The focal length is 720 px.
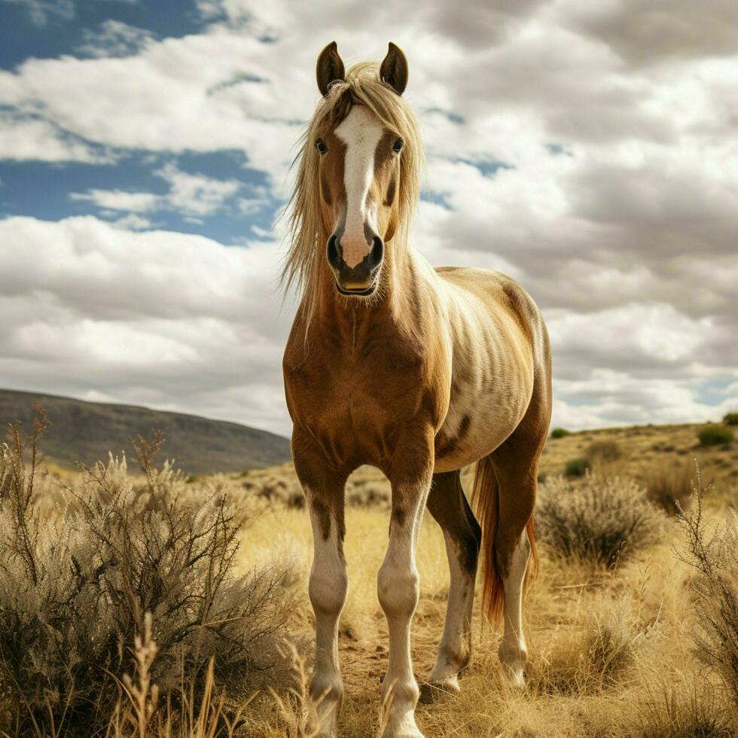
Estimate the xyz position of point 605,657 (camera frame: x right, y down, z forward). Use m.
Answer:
(1.54, 1.88, 4.69)

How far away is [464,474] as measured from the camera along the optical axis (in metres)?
23.5

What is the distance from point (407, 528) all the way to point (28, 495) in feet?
6.59

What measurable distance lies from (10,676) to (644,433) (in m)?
39.4

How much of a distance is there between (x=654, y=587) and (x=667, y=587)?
48.3 inches

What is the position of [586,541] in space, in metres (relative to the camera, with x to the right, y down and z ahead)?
(2.54, 2.01, 8.45)

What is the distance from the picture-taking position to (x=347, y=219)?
9.83ft

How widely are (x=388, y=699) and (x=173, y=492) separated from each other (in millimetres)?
3865

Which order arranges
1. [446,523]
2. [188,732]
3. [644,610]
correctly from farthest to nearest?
[644,610]
[446,523]
[188,732]

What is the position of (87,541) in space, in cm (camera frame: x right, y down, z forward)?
(-145, 89, 372)

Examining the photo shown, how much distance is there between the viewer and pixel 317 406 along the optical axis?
3449mm

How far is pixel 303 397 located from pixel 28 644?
1.68 m

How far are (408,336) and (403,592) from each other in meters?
1.20

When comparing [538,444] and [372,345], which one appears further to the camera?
[538,444]

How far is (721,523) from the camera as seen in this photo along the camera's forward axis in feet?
18.7

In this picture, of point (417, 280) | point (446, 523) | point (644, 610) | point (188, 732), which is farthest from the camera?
point (644, 610)

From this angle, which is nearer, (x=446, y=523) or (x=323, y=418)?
(x=323, y=418)

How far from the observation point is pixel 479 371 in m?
4.32

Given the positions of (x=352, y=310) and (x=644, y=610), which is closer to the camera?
(x=352, y=310)

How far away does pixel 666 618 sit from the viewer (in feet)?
18.6

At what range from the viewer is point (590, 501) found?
863cm

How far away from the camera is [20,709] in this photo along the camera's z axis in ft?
10.7

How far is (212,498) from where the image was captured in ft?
13.3
